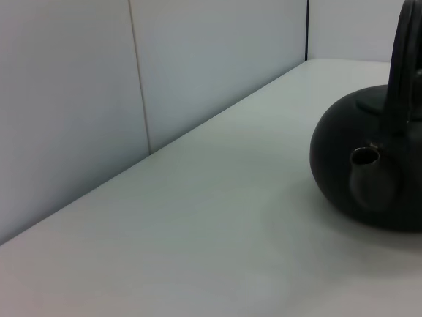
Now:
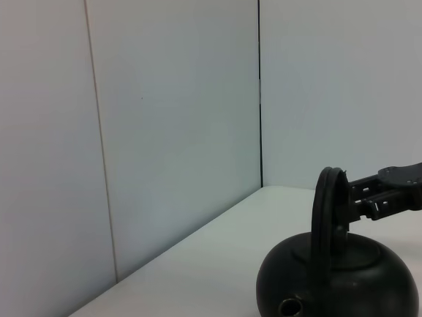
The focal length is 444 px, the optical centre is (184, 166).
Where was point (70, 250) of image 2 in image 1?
[99, 115]
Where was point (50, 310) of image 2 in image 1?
[82, 178]
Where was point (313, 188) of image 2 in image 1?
[365, 59]
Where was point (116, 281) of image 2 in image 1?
[149, 153]
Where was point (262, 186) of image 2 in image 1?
[306, 59]
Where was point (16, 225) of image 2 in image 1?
[36, 81]
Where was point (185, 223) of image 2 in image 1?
[222, 96]
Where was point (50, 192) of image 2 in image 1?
[72, 46]
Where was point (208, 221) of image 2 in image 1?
[246, 96]
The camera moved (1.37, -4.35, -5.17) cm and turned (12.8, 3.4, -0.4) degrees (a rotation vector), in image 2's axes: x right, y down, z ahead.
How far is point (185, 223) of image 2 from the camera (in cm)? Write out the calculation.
Match in image 1: (222, 96)
Lens distortion: small
Without the rotation = (222, 96) rotated by (-12.8, -3.4, 0.4) degrees = (195, 196)
Shift in y = 196 − 223 = -27 px
Pixels from centre = 196 − 166 = 30 px
Depth = (focal length × move down − pixels from centre × move ahead) ÷ shift = (444 × (-4.35) − 30 × (-5.17)) ÷ (-27) = (-1931.4 − (-155.1)) ÷ (-27) = -1776.3 ÷ (-27) = 65.8 cm
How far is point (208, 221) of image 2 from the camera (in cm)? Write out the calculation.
Match in image 1: (246, 96)
Lens distortion: small
Without the rotation = (246, 96) rotated by (-12.8, -3.4, 0.4) degrees = (219, 196)
Shift in y = 196 − 221 = -25 px
Pixels from centre = 196 − 166 = 30 px
Depth = (focal length × move down − pixels from centre × move ahead) ÷ shift = (444 × (-4.35) − 30 × (-5.17)) ÷ (-25) = (-1931.4 − (-155.1)) ÷ (-25) = -1776.3 ÷ (-25) = 71.1 cm
